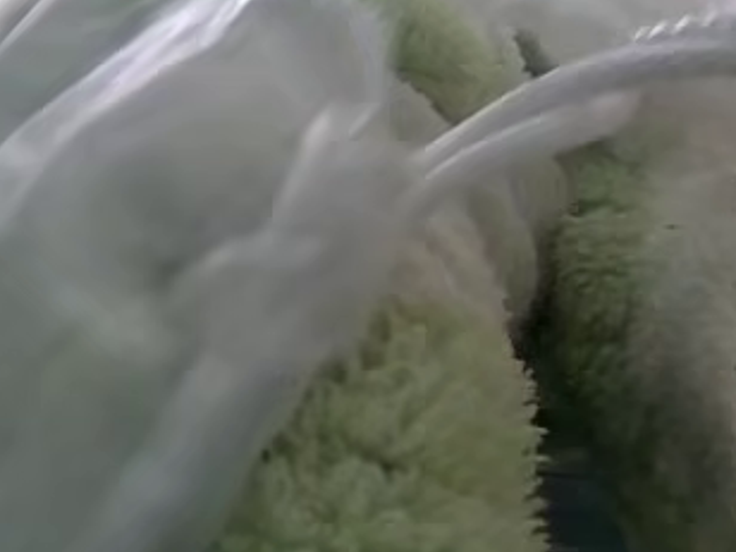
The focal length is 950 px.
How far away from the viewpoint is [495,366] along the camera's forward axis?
0.220 feet

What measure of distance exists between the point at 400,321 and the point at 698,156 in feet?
0.166

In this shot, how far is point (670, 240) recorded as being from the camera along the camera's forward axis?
3.59 inches

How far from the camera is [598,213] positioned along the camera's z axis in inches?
3.72

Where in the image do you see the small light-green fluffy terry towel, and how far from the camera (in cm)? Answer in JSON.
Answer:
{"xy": [428, 550], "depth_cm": 5.8}

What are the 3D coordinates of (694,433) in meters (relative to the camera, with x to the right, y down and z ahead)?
(0.027, 0.013, 0.082)

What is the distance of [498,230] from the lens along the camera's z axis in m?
0.084

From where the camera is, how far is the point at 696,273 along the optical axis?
0.089 metres

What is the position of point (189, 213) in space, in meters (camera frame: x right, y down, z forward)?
(-0.014, -0.005, 0.075)

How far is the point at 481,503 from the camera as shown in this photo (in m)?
0.062

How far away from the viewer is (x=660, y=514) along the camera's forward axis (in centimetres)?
8.2

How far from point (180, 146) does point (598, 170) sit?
0.139 feet

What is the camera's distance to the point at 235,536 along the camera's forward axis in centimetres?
6.1
